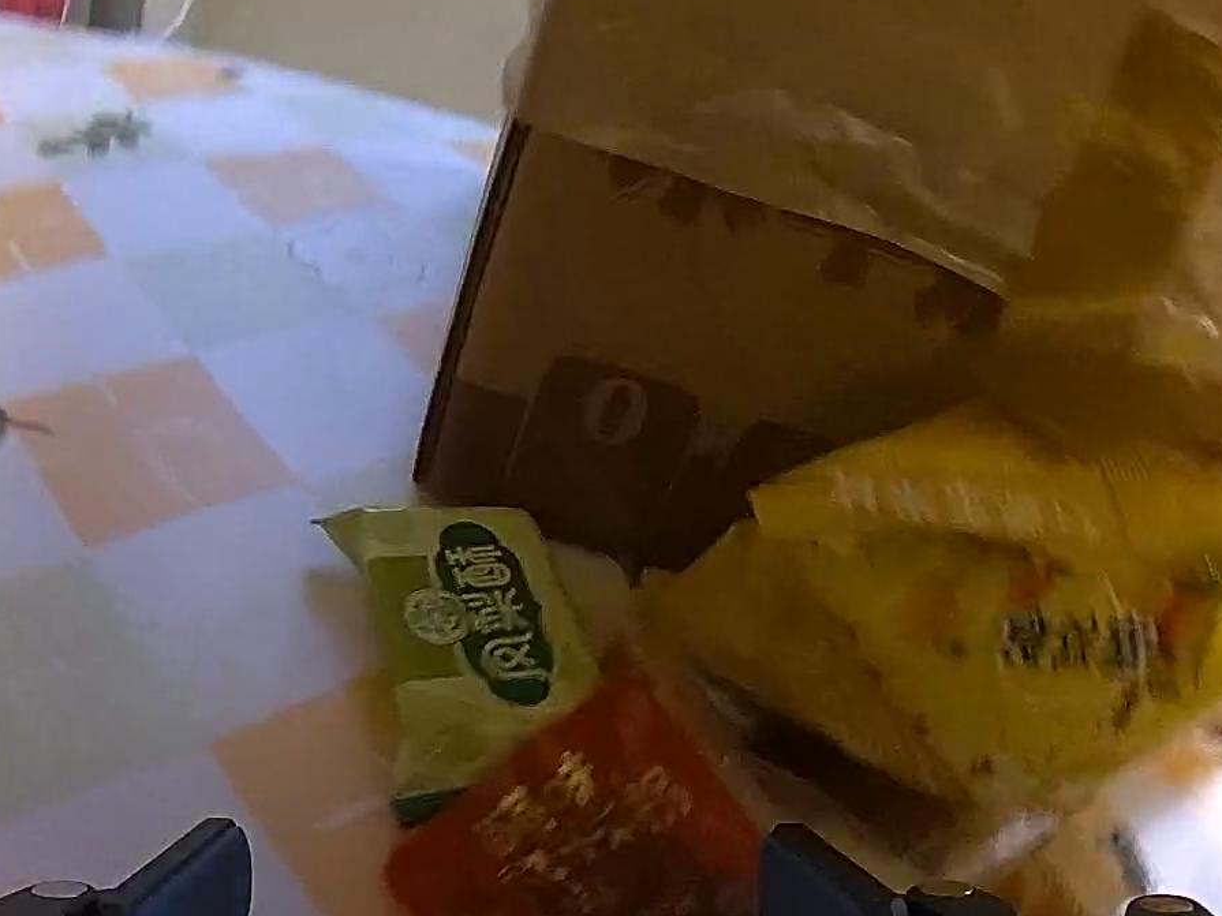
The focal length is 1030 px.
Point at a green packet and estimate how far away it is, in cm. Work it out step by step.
Position in the image: (485, 649)
Endpoints: (388, 665), (573, 616)
Span in the image = sqrt((573 - 388)^2 + (665 - 616)^2) = 191 px
True span: about 4.0 cm
Distance from the camera = focal length * true span / span in the image = 1030 * 4.0 / 191 = 21.6 cm
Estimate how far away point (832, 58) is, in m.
0.157
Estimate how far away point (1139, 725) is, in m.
0.156
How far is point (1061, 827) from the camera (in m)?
0.193
